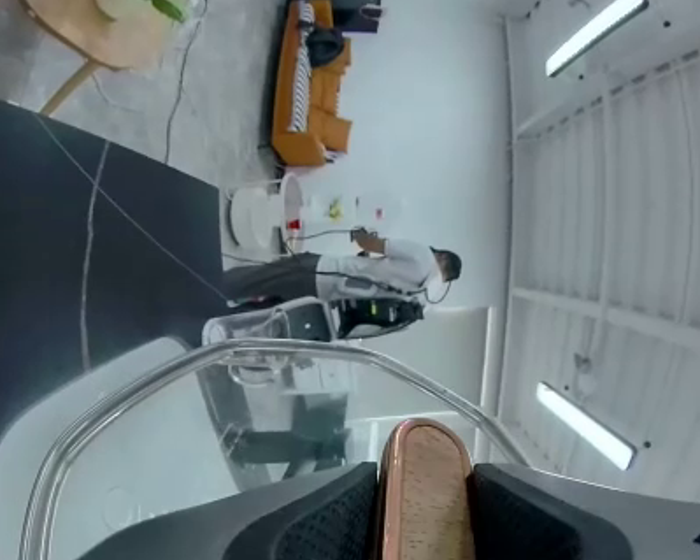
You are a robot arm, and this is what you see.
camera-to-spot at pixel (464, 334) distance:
312 cm
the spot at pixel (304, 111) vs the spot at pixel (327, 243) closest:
The spot at pixel (304, 111)
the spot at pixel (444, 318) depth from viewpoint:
310 cm
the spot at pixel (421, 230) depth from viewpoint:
299 cm
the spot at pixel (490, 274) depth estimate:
299 cm
